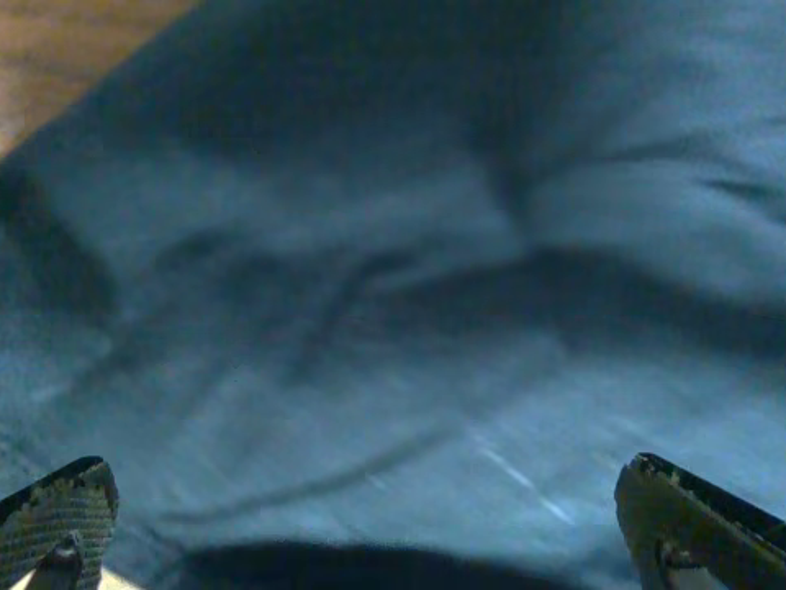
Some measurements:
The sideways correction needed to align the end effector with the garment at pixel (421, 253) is 1.3 centimeters right.
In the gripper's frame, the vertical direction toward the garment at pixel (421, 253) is up.
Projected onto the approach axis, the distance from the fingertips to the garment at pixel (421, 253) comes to 5.1 centimeters.
